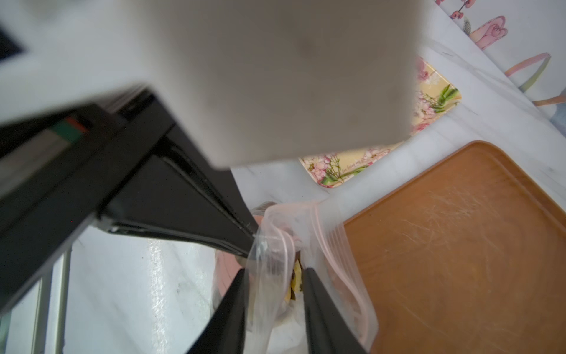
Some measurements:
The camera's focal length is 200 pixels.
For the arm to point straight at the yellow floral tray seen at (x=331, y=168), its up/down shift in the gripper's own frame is 1.0 inches down.
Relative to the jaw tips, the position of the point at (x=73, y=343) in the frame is lower.
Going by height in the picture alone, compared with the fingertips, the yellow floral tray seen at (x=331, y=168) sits higher.
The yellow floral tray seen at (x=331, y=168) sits 7.3 inches from the gripper's fingertips.
